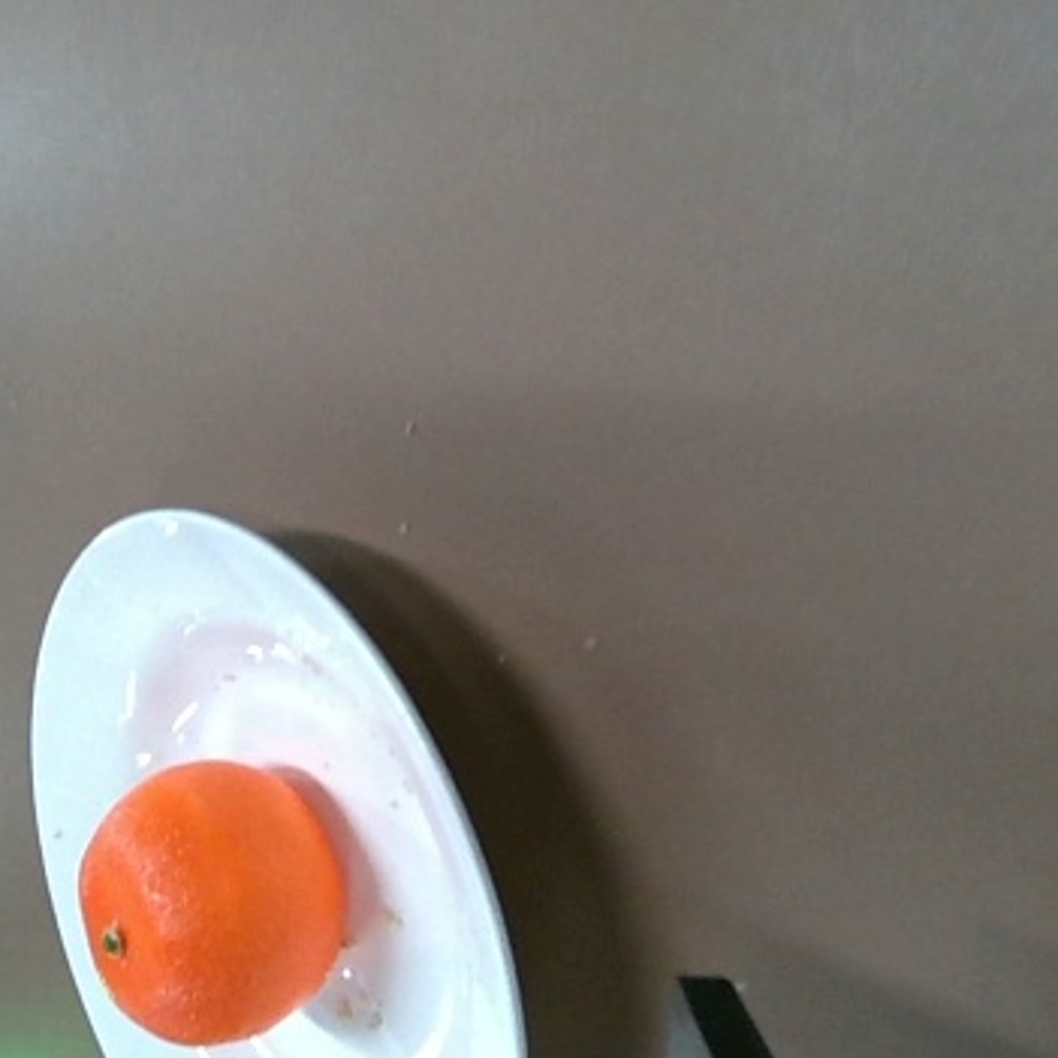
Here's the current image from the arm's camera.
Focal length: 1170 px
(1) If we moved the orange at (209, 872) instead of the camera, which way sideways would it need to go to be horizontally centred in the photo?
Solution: Right
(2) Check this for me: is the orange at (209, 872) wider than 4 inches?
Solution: Nope
